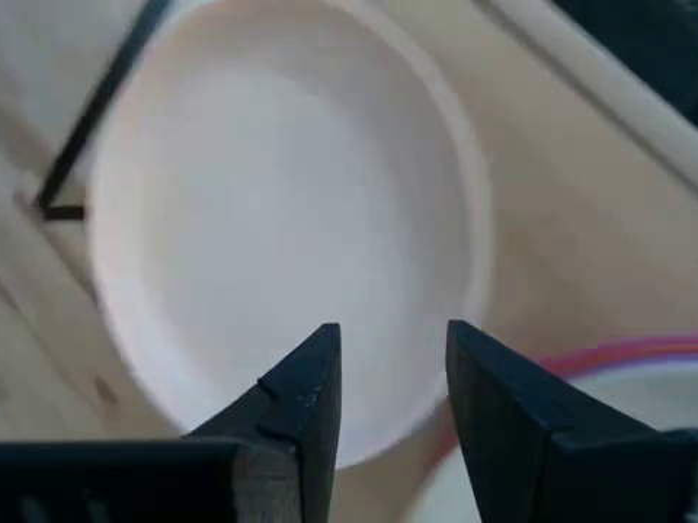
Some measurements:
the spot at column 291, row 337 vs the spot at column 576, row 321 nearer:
the spot at column 576, row 321
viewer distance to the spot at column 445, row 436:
0.204m
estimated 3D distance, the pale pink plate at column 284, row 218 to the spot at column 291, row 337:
0.055m
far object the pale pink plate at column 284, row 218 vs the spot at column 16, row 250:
the spot at column 16, row 250
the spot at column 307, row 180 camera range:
0.206m
